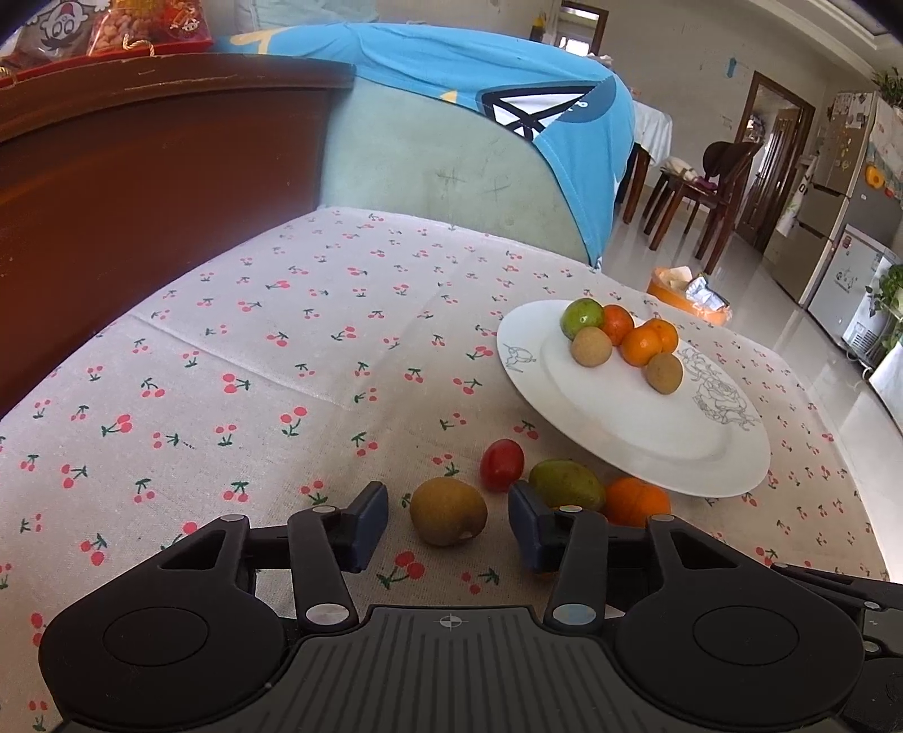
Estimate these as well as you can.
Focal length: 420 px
Is it correct to say that the green fruit seen at [584, 311] sits farther from the camera than the brownish-green fruit seen at [446, 507]?
yes

As a diptych made by cutting this image in two, which panel omits the white plate seen at [697, 441], left or right?
left

A laser rangefinder at the camera fires one pulse that strikes both the green fruit seen at [584, 311] and the brownish-green fruit seen at [446, 507]. Does the reflection off the green fruit seen at [584, 311] come back earlier?
no

Reading the picture as a north-up map, is the green fruit seen at [584, 311] further north than the brownish-green fruit seen at [446, 507]?
yes

Using top-left origin pixel coordinates, which of the green fruit seen at [584, 311] or the brownish-green fruit seen at [446, 507] has the minimum vertical coordinate?
the green fruit

